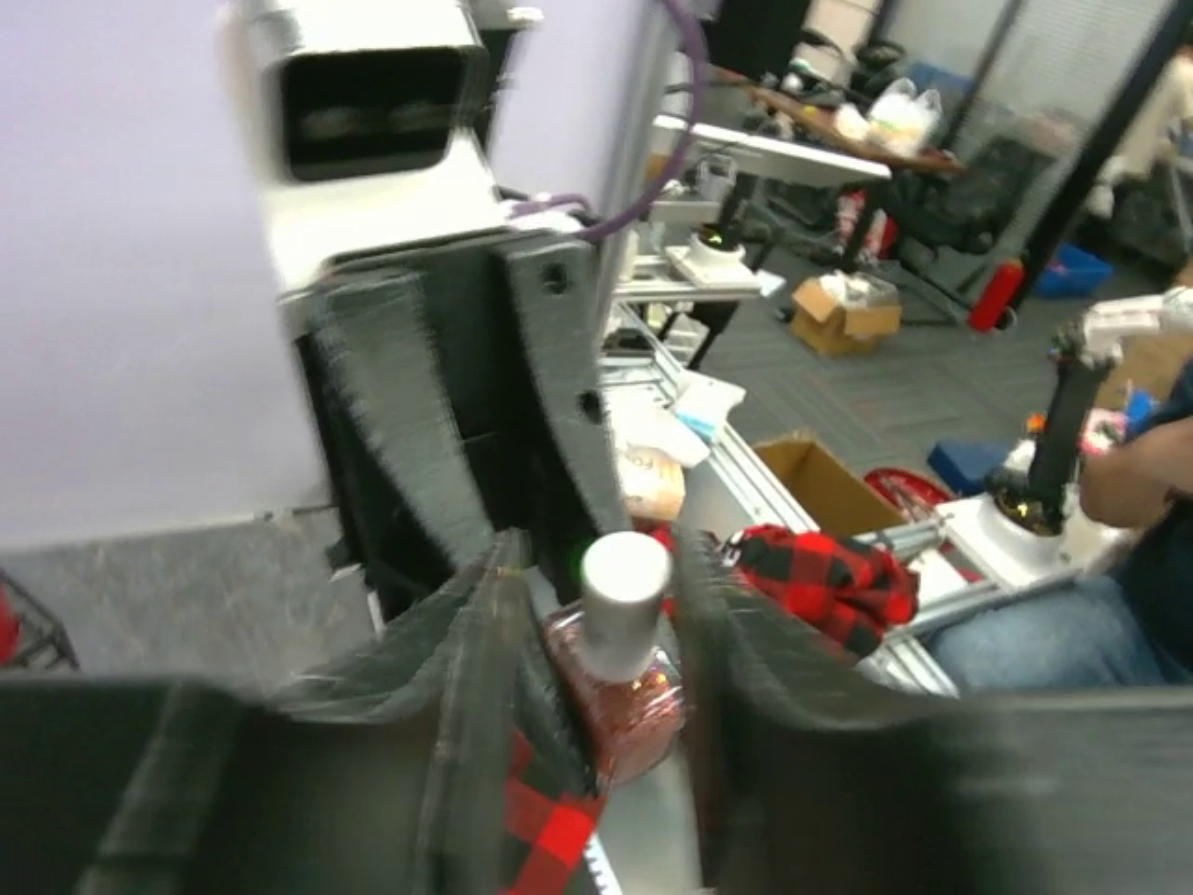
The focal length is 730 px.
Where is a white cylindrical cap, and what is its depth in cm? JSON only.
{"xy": [627, 564], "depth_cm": 13.2}
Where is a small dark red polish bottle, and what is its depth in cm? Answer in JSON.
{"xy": [603, 638], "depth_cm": 13.8}
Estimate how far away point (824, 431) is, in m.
2.70
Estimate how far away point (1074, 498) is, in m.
1.00
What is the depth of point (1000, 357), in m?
3.65
